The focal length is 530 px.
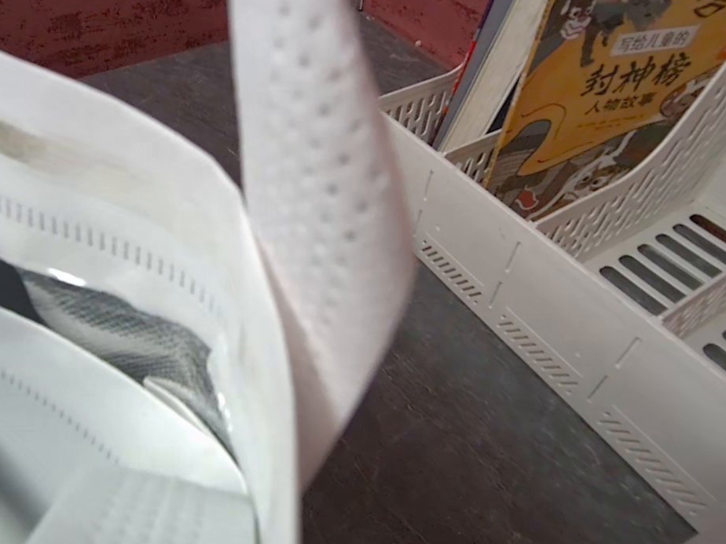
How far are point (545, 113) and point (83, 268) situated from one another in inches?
13.26

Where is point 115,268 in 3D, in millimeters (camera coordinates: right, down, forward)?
(-47, -1, 94)

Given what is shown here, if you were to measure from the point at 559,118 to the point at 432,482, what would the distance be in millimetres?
232

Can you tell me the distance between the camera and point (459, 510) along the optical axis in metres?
0.327

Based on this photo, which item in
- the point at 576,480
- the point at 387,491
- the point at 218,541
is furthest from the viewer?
the point at 576,480

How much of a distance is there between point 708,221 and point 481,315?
0.242 m

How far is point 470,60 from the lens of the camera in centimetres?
44.2

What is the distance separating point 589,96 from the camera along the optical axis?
38.0 centimetres

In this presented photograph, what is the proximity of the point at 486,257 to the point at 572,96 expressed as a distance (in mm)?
108

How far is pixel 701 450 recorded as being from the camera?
32.6 centimetres

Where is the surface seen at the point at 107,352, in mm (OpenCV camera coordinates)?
(-57, 17, 109)

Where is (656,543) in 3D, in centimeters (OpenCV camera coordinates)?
(15.4, 13.8, 34.0)

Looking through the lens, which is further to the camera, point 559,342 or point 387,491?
point 559,342

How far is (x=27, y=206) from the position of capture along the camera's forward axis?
90 millimetres

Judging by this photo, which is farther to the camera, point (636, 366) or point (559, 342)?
point (559, 342)

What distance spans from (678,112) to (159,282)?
0.428 meters

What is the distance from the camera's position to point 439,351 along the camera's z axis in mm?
398

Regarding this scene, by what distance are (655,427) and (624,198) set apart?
159 mm

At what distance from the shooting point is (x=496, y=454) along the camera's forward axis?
13.96 inches

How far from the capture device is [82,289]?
0.332 ft

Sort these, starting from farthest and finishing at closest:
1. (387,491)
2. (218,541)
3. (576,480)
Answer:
(576,480)
(387,491)
(218,541)

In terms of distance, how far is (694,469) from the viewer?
1.093ft
